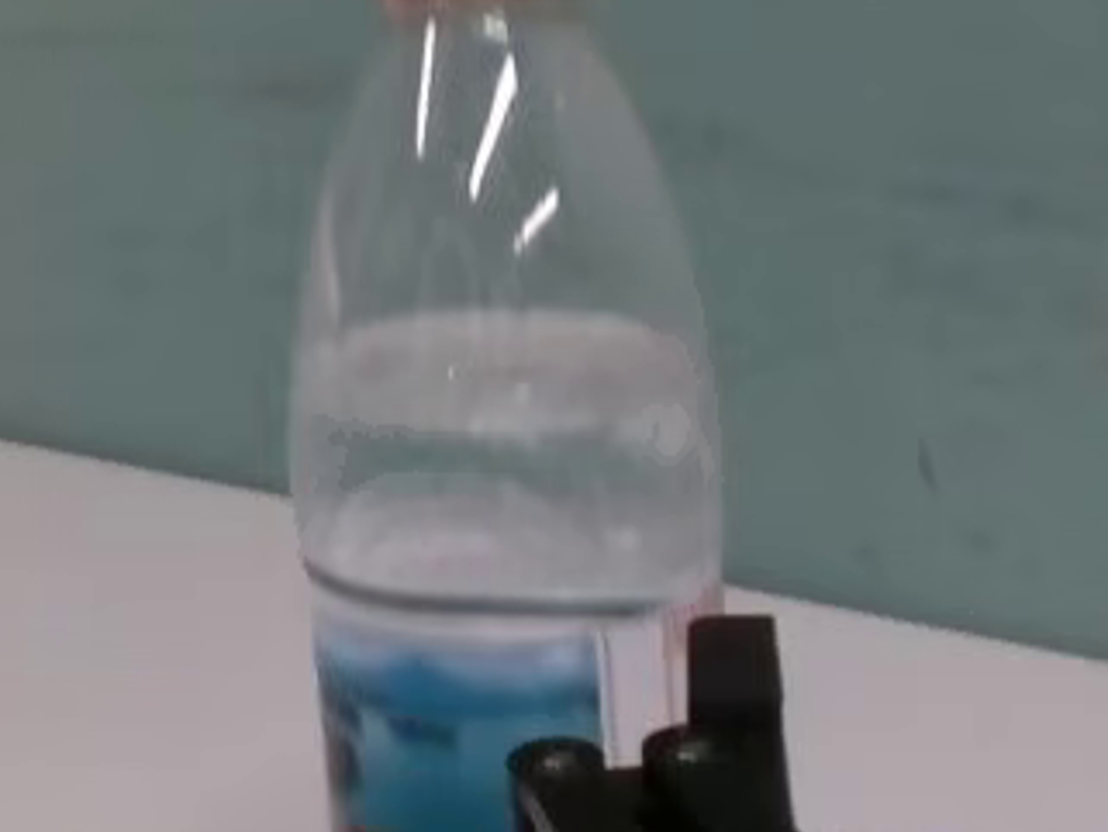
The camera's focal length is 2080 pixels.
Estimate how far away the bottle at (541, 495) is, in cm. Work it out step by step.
Physical size ≈ 6.1 cm
Endpoints: (291, 495), (719, 495)
Size in pixels = 719 - 291 = 428 px
Depth = focal length * physical size / size in pixels = 2080 * 6.1 / 428 = 29.6 cm
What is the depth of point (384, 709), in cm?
29.0
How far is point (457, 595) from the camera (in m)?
0.283
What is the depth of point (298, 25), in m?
0.687
